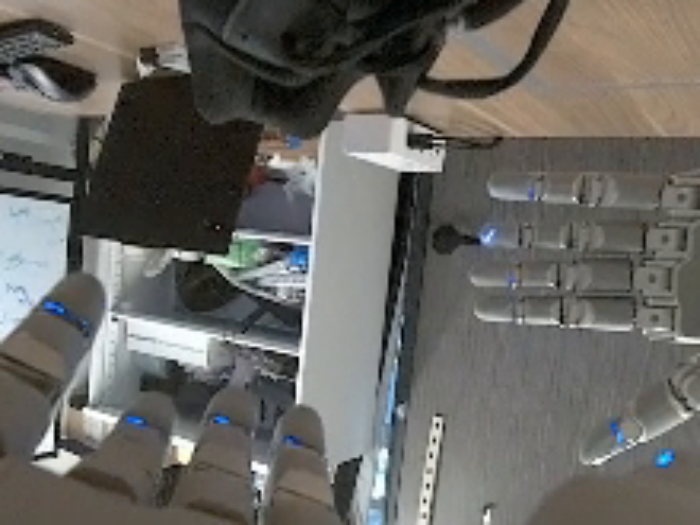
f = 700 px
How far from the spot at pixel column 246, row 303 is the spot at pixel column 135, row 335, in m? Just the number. 0.43
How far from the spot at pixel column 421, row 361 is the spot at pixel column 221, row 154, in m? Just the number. 1.25
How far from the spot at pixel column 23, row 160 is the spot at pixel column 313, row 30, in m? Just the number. 2.04
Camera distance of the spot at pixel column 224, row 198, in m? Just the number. 0.77
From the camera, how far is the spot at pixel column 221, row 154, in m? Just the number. 0.79
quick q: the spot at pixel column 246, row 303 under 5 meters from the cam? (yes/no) Yes.
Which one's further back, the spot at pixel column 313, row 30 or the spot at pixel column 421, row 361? spot at pixel column 421, row 361
